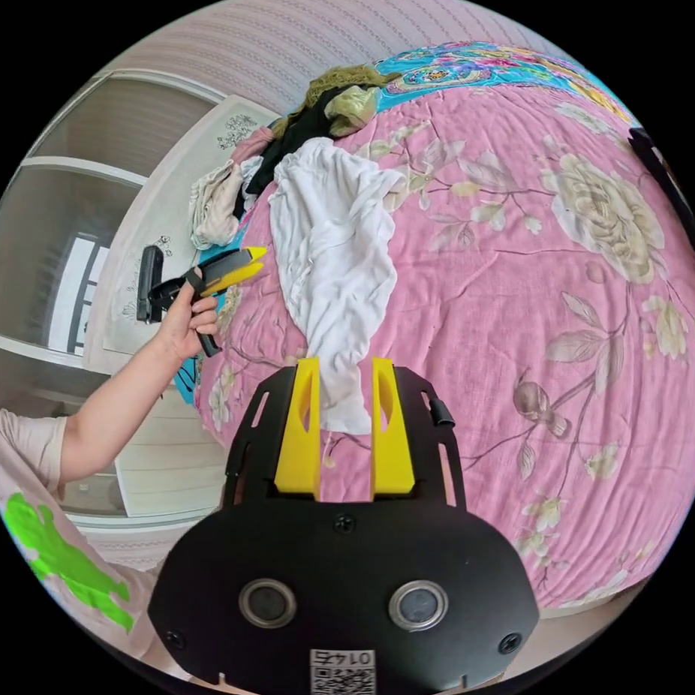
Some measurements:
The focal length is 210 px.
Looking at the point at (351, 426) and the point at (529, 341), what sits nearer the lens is the point at (529, 341).
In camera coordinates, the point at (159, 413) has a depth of 33 in.
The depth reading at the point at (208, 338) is 10 in.
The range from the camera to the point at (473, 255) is 7 in.
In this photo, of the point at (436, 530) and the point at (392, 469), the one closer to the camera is the point at (436, 530).
